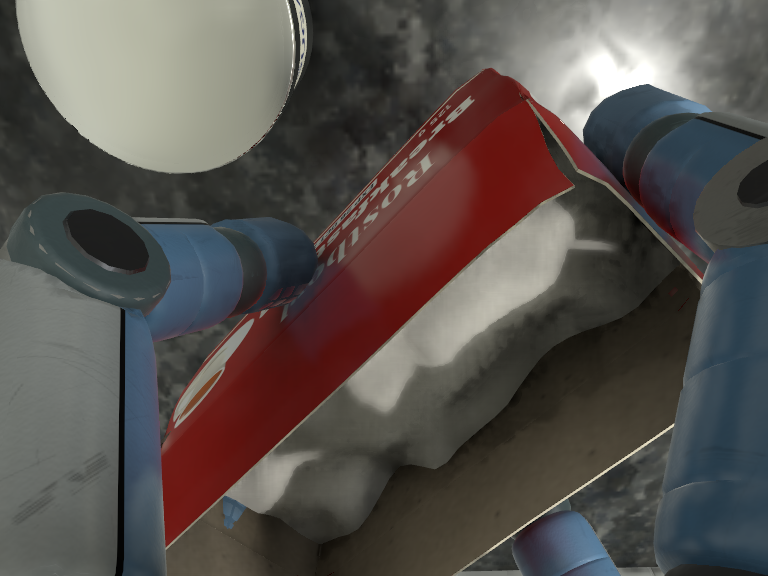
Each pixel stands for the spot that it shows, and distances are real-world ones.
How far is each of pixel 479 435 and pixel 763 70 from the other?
0.843ft

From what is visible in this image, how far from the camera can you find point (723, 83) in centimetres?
28.8

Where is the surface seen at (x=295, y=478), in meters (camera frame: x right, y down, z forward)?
(-0.027, 0.057, 0.171)

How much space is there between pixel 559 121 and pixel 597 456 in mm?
67

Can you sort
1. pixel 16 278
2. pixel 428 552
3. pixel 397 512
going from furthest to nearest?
pixel 397 512 > pixel 428 552 > pixel 16 278

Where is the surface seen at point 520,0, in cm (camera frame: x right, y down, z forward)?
(6.5, -13.7, 27.0)

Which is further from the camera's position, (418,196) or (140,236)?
(418,196)

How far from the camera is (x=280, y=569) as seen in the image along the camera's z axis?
0.541 feet

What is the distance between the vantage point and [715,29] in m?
0.277

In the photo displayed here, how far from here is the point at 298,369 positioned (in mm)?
115

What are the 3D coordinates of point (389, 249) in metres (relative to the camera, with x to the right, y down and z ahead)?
(0.001, -0.008, 0.112)

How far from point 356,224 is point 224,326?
0.235m

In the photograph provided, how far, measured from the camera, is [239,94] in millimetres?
200

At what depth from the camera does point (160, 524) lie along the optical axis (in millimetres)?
60

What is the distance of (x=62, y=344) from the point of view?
64 millimetres

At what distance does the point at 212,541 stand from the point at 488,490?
7.7 centimetres

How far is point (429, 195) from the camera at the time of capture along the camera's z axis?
0.111 m

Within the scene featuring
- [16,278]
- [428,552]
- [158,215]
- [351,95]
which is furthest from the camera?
[158,215]

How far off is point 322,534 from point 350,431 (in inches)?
1.71

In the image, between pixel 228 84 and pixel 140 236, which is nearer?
pixel 140 236

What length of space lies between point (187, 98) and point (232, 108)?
16 millimetres

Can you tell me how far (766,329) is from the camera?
5.8 centimetres

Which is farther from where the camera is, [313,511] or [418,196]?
[313,511]
